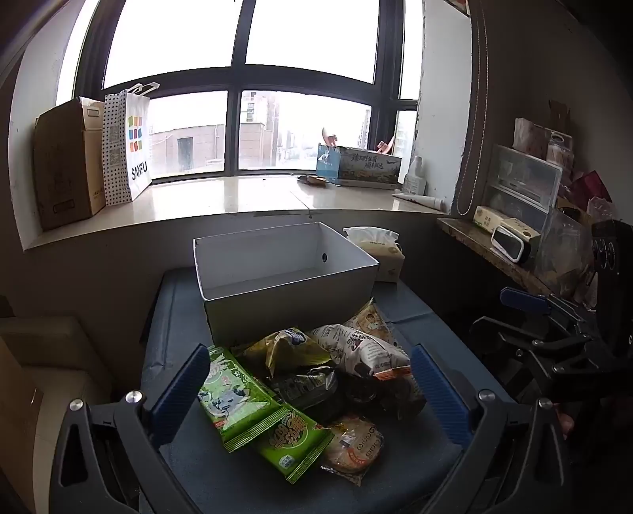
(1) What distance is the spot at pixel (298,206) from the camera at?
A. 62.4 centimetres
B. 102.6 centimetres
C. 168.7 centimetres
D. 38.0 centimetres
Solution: A.
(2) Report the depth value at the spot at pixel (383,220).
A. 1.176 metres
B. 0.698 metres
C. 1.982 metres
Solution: B.
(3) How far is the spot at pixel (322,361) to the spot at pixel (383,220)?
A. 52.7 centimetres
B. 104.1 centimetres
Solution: A.
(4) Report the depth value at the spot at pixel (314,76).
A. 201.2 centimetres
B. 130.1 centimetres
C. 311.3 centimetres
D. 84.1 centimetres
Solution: D.
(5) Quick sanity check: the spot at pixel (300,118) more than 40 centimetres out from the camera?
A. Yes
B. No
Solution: A.
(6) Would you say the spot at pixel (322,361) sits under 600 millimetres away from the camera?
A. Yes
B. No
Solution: A.
